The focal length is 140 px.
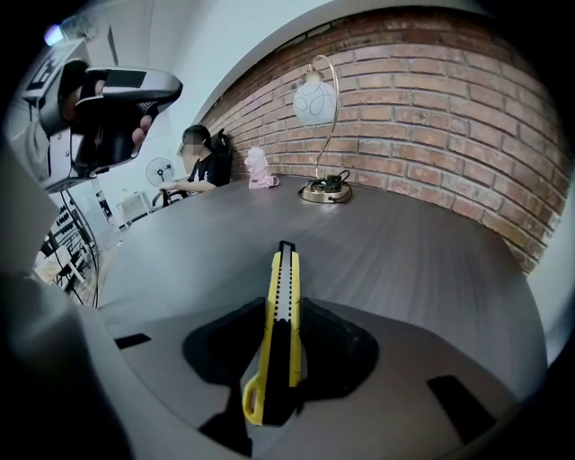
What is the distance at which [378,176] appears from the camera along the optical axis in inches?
16.22

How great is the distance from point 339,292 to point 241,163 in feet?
3.766

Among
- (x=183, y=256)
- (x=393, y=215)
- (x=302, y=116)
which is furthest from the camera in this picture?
(x=302, y=116)

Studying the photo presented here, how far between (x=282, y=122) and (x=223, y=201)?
50.9cm

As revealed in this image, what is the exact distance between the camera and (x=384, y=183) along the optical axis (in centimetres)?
41.0

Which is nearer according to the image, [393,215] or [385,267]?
[385,267]

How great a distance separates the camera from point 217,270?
0.178m

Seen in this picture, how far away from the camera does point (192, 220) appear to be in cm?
33.8

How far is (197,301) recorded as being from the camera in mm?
136

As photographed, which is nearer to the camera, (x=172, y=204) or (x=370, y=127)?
(x=370, y=127)

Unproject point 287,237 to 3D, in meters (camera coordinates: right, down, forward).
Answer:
(0.004, 0.011, 0.235)

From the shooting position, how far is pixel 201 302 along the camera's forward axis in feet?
0.446

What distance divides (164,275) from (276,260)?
7.61 inches

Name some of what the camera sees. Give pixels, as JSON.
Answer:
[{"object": "dark table", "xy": [421, 243]}]

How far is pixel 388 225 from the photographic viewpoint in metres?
0.239

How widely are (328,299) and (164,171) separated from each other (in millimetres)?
1668

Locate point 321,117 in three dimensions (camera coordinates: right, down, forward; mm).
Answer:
(91, -295, 283)

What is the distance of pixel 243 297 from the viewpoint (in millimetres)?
142
